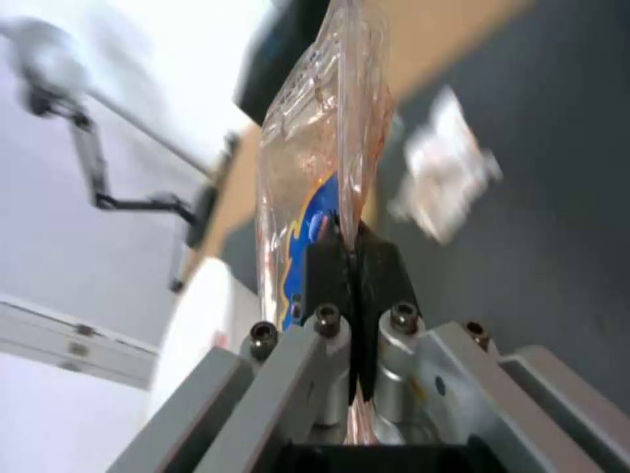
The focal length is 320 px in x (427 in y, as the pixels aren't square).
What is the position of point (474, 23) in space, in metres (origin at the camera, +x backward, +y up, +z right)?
(-0.316, 0.159, 0.158)

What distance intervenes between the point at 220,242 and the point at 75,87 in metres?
0.371

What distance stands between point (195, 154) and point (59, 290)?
0.499 m

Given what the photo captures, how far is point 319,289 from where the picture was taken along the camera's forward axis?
0.105m

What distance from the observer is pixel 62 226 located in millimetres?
948

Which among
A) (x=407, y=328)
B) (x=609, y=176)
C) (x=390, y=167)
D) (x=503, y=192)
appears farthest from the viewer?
(x=390, y=167)

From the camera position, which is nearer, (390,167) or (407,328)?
(407,328)

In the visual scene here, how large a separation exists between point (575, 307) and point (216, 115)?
2.847 ft

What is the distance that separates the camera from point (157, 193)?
1.020 m

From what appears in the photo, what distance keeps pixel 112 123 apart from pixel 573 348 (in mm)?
1087

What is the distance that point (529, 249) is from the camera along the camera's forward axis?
0.708ft

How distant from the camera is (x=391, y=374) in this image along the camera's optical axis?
0.091 m

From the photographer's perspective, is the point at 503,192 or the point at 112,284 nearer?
the point at 503,192

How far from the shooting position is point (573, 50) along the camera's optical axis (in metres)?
0.233

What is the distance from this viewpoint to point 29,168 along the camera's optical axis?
90.5 centimetres

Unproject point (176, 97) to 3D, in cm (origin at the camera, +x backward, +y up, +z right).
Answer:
(-85.6, 27.9, -37.7)

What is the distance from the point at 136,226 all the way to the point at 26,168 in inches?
11.78

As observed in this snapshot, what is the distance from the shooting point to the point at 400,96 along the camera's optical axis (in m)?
0.369

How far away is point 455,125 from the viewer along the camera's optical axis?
0.275m

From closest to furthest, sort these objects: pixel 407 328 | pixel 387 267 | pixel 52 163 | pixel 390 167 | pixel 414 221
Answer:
pixel 407 328
pixel 387 267
pixel 414 221
pixel 390 167
pixel 52 163

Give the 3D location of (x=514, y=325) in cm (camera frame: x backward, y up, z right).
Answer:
(-21.0, -4.5, 13.2)

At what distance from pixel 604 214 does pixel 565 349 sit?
0.216 feet
